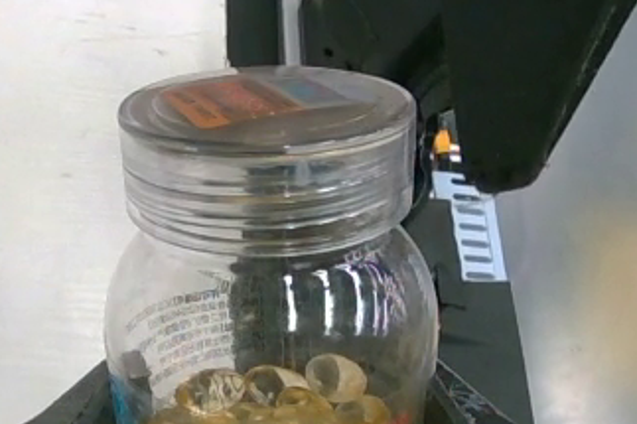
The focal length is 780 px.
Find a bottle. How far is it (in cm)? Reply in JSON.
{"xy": [275, 326], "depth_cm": 10.3}
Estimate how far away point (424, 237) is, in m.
0.453
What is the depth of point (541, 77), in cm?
12.1
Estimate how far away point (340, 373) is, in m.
0.107
